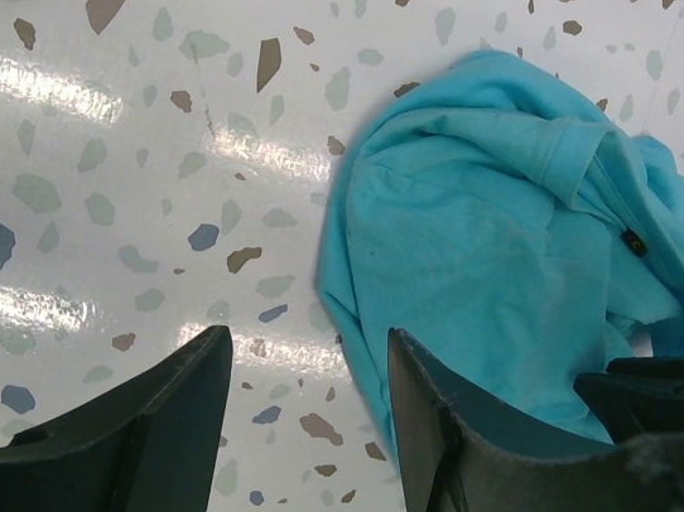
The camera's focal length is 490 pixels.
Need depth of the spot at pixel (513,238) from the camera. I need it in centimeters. About 23.8 centimeters.
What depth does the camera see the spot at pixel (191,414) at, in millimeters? About 102 millimeters.
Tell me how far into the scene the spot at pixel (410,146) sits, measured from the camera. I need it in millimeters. About 243 millimeters.
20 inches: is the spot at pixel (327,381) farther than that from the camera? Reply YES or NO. NO.
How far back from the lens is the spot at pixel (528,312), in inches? About 10.2 inches.
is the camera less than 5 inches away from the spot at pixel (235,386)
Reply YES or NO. NO.
